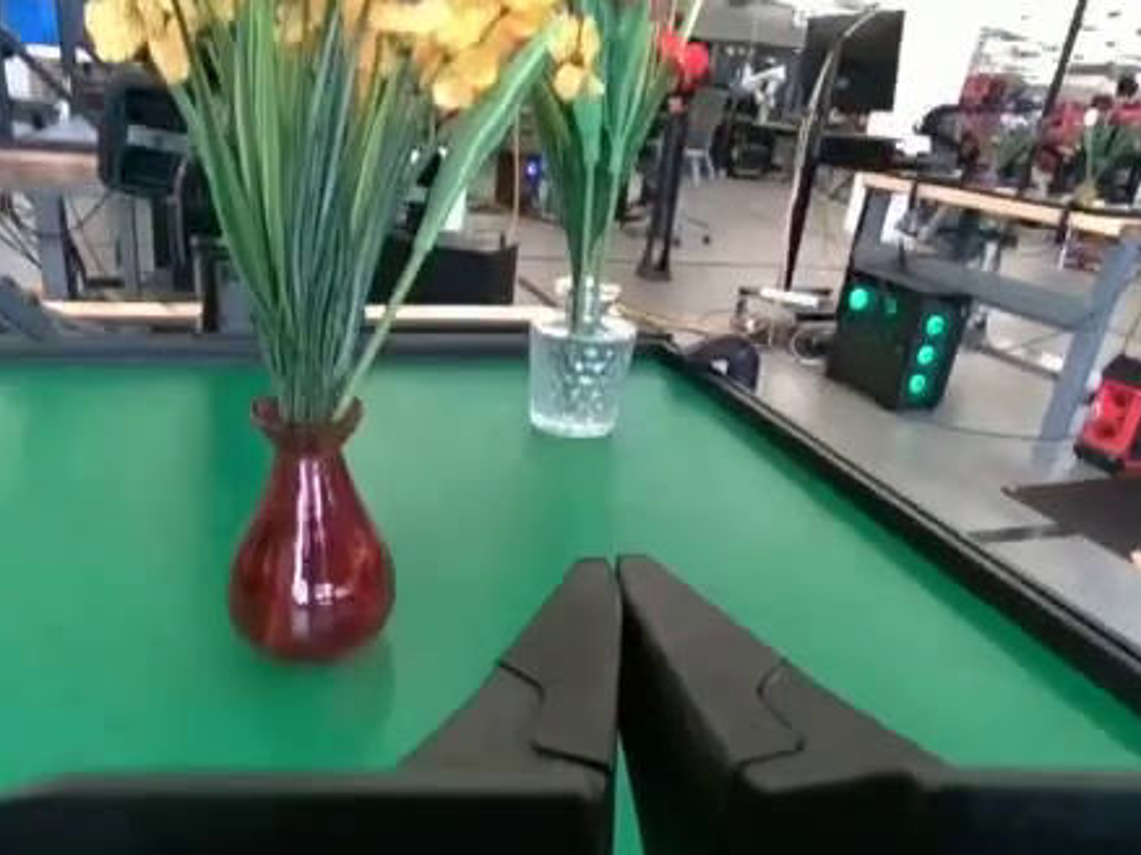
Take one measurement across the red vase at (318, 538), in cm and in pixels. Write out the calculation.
True size ≈ 9.4 cm
Opposite edges: (301, 661), (333, 432)
Size in pixels = sqrt((333 - 301)^2 + (661 - 432)^2) = 231 px
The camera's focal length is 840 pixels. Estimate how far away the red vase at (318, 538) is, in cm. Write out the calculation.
Distance = focal length * true size / size in pixels = 840 * 9.4 / 231 = 34.2 cm
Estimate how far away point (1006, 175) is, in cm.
330.6
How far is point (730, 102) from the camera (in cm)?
469.7
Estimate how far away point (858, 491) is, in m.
0.53
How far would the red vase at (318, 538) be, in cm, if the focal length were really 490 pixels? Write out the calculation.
Distance = focal length * true size / size in pixels = 490 * 9.4 / 231 = 19.9 cm
